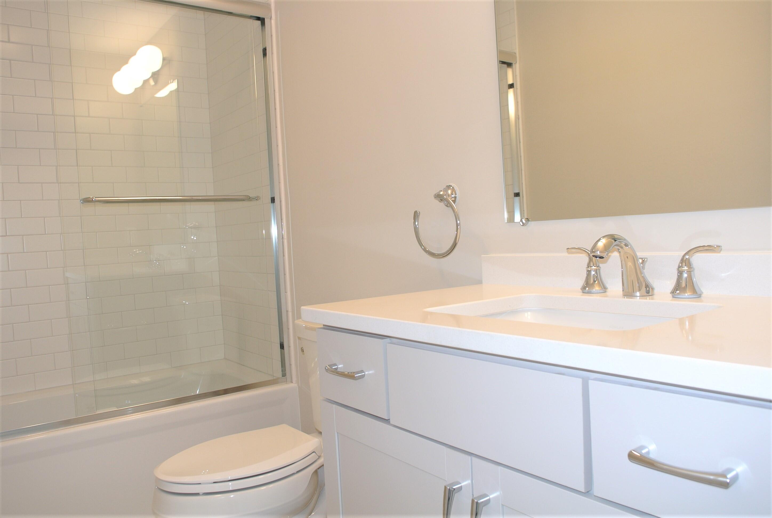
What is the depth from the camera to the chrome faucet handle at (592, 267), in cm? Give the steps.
Opposite edges: (579, 247), (596, 293)
Actual size parallel to the image plane: about 10.5 cm
Size in pixels = sqrt((596 - 579)^2 + (293 - 247)^2) = 49 px
Focal length: about 580 px
Depth = focal length * actual size / size in pixels = 580 * 10.5 / 49 = 124.3 cm
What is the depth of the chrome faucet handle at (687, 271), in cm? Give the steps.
Opposite edges: (705, 245), (682, 298)
Actual size parallel to the image plane: about 10.7 cm
Size in pixels = sqrt((705 - 682)^2 + (298 - 245)^2) = 58 px
Depth = focal length * actual size / size in pixels = 580 * 10.7 / 58 = 107.0 cm
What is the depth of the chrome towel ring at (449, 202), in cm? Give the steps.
Opposite edges: (437, 192), (442, 258)
Actual size parallel to the image plane: about 18.8 cm
Size in pixels = sqrt((442 - 437)^2 + (258 - 192)^2) = 66 px
Depth = focal length * actual size / size in pixels = 580 * 18.8 / 66 = 165.2 cm
